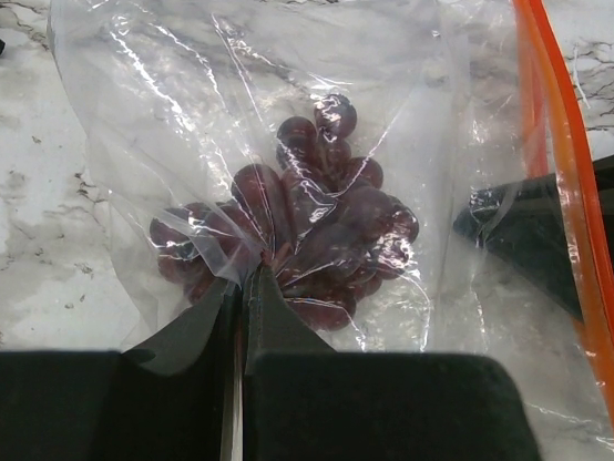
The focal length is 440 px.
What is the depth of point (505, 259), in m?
0.213
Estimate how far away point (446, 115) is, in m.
0.249
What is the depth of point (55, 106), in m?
0.247
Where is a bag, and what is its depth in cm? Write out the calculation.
Location: (315, 142)
Edges: (108, 197), (597, 235)
Apparent span = √((597 - 108)² + (235 - 197)²) = 490 px
Physical span ≈ 22.7 cm
Depth = focal length × physical span / apparent span = 440 × 22.7 / 490 = 20.4 cm
